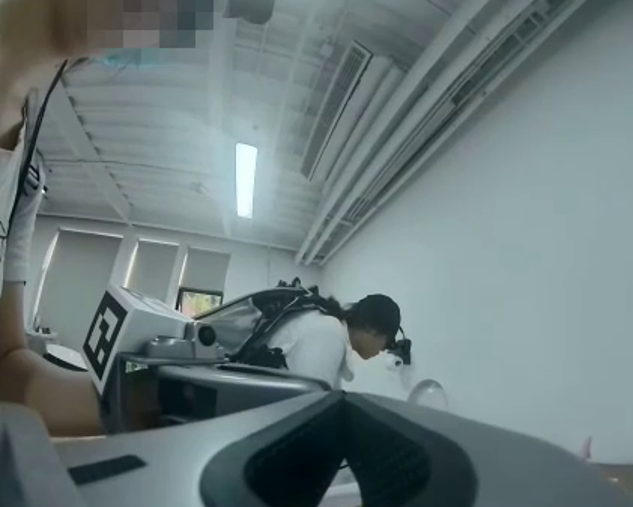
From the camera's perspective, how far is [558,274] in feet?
1.852

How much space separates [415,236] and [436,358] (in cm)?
87.9

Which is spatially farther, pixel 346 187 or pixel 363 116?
pixel 346 187

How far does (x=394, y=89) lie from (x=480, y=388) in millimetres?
1767

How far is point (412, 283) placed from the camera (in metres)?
1.513

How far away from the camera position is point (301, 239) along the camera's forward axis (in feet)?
11.687

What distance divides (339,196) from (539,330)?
1865mm

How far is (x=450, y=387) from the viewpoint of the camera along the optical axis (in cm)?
97.6

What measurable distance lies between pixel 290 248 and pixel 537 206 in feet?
10.974

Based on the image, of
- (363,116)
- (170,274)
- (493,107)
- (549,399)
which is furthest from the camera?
(170,274)

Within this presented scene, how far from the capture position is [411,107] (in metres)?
1.283

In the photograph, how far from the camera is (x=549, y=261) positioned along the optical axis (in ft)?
2.003

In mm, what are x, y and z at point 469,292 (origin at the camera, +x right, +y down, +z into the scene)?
(802, 193, 1009)

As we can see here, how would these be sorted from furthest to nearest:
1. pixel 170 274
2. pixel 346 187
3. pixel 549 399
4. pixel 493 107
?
pixel 170 274 > pixel 346 187 > pixel 493 107 > pixel 549 399

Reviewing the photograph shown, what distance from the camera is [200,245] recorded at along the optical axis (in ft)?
11.328

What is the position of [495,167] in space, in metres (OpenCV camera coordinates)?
(0.916, -0.490, 0.951)

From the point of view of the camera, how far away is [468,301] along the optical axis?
1008 millimetres

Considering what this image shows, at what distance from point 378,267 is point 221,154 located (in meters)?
1.866

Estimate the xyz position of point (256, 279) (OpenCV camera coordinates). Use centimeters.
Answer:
(-91.3, 37.3, 343.9)

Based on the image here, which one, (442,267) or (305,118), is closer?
(442,267)

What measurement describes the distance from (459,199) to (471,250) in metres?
0.348

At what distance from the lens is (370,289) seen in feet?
6.908

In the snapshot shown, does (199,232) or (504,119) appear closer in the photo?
(504,119)
